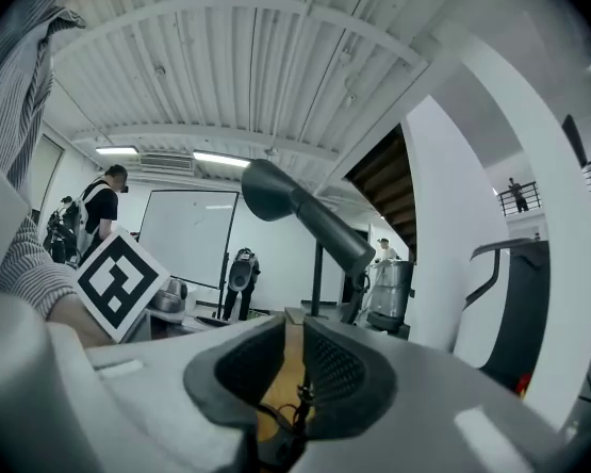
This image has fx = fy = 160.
the point at 147,181 depth from viewpoint: 3.06 m.
distant one of the point at 400,156, the point at 357,226: The point at 357,226.
the point at 427,132 depth estimate: 1.21 m.
depth of the point at 195,291: 2.83 m.
distance the point at 195,291 to the point at 432,279: 3.64 m.
